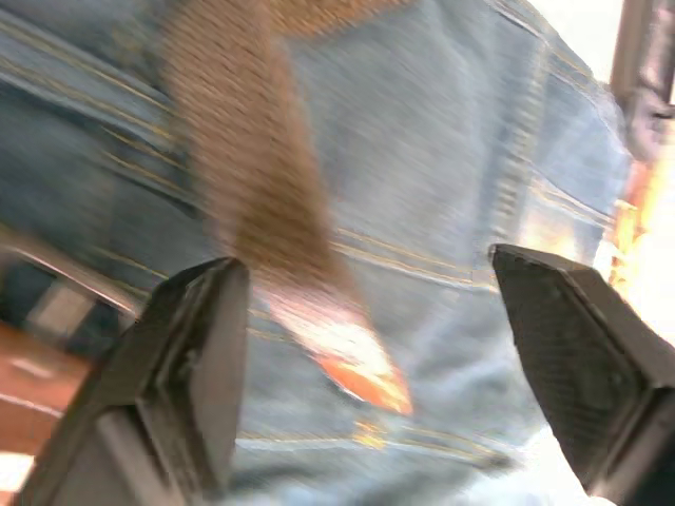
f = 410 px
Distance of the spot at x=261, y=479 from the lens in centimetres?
14.2

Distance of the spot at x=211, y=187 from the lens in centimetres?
10.5

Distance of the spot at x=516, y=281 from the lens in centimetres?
9.1

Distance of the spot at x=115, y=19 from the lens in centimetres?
9.7

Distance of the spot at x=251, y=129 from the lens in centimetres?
10.1

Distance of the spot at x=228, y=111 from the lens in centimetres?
10.1

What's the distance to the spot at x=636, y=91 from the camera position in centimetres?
33.3

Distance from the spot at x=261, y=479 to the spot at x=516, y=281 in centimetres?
11.1

